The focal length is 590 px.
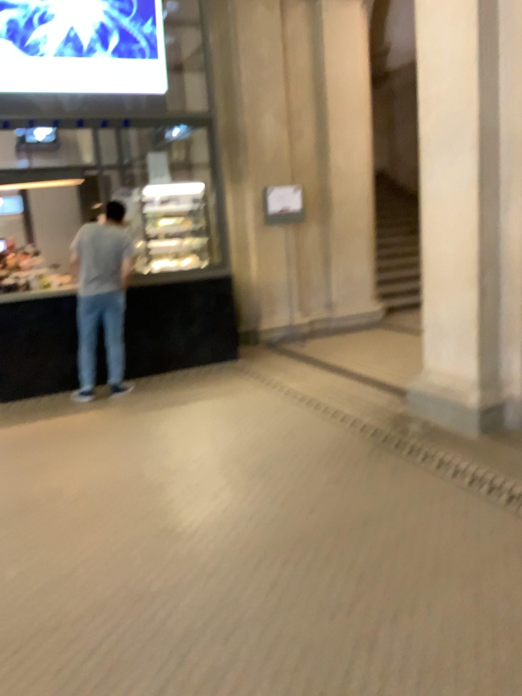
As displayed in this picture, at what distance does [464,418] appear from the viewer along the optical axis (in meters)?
3.87

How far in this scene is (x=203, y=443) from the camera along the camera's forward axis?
13.2 ft

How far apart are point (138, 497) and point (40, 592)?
87cm

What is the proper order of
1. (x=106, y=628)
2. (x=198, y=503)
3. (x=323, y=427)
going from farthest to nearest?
1. (x=323, y=427)
2. (x=198, y=503)
3. (x=106, y=628)

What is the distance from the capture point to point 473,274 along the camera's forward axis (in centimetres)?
371

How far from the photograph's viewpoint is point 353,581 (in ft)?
7.79

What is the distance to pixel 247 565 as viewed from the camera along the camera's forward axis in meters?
2.55

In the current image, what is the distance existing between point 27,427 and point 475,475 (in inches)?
133

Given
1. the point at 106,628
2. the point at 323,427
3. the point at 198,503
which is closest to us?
the point at 106,628

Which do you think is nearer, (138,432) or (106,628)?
(106,628)

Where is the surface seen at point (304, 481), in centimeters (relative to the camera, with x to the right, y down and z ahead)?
(24, 77, 332)

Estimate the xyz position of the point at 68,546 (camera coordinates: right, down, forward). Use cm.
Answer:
(-93, 96, 281)

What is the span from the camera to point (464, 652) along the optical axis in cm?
196

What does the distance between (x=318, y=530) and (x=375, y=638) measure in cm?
77

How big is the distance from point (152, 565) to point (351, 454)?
151 centimetres

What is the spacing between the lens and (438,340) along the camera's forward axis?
13.4 feet

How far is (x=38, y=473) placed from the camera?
3730mm

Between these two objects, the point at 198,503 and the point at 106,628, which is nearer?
the point at 106,628

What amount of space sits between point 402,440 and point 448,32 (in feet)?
8.22

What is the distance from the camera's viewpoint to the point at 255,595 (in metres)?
2.34

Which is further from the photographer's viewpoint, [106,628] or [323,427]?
[323,427]

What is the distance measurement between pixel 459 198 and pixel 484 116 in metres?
0.49

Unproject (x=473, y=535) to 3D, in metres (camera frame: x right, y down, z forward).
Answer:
(0.95, 0.86, 2.65)
